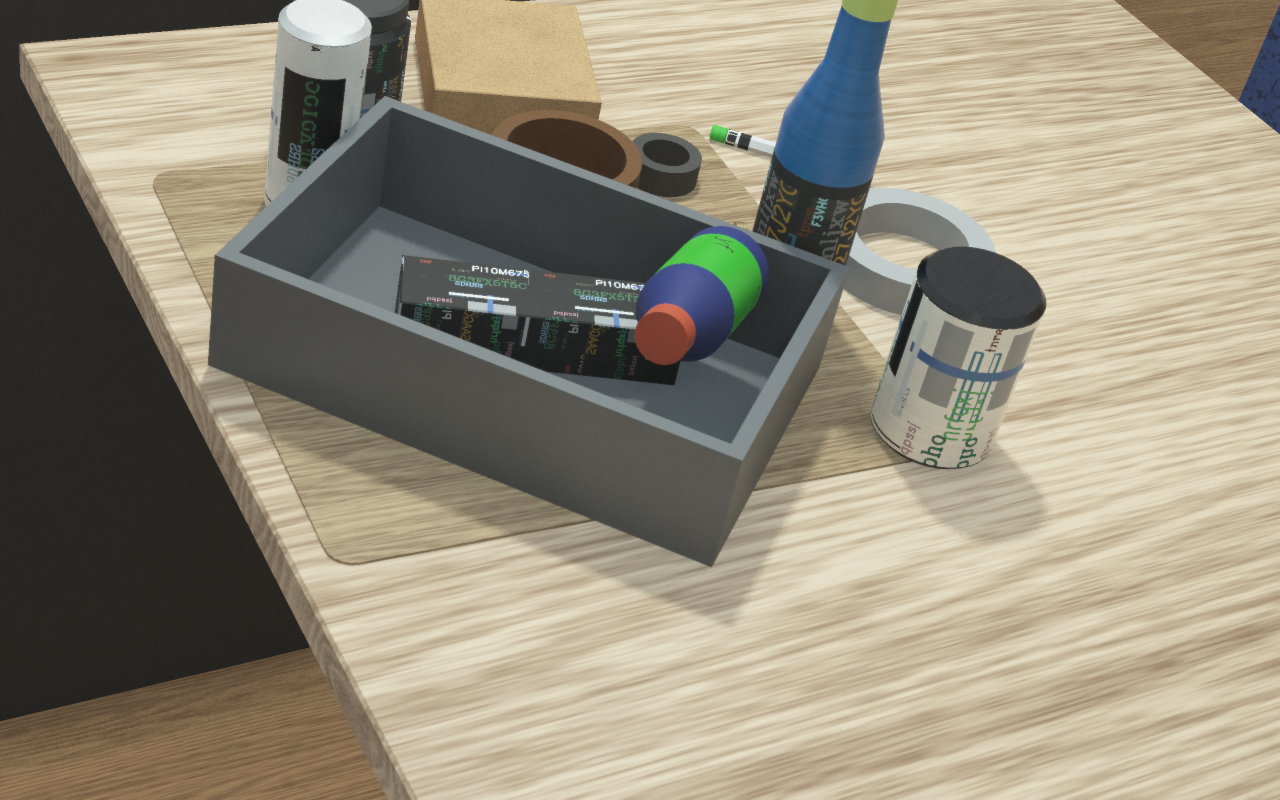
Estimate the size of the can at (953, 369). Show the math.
True size ~ 12.6 cm
Opposite edges: (922, 464), (993, 252)
Apparent size = sqrt((993 - 922)**2 + (464 - 252)**2) = 224 px
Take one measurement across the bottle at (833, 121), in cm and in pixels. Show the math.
True size ~ 5.8 cm
Opposite edges: (786, 107), (884, 136)
Apparent size = sqrt((884 - 786)**2 + (136 - 107)**2) = 102 px
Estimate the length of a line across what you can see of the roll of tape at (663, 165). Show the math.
True size ~ 3.9 cm
Opposite edges: (642, 165), (700, 165)
Apparent size = 700 - 642 = 58 px
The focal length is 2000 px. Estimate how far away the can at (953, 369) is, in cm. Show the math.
Depth = focal length * true size / apparent size = 2000 * 12.6 / 224 = 112.5 cm
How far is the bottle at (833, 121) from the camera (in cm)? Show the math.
Depth = focal length * true size / apparent size = 2000 * 5.8 / 102 = 113.7 cm
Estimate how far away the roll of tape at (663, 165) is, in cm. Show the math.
Depth = focal length * true size / apparent size = 2000 * 3.9 / 58 = 134.5 cm
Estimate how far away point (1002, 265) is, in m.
1.12
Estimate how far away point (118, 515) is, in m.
1.85
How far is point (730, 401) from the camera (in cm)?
115.9
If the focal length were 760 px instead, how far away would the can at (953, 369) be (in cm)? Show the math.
Depth = focal length * true size / apparent size = 760 * 12.6 / 224 = 42.8 cm
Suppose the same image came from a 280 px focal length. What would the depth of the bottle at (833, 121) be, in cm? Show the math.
Depth = focal length * true size / apparent size = 280 * 5.8 / 102 = 15.9 cm
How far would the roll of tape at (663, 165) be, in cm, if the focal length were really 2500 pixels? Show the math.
Depth = focal length * true size / apparent size = 2500 * 3.9 / 58 = 168.1 cm
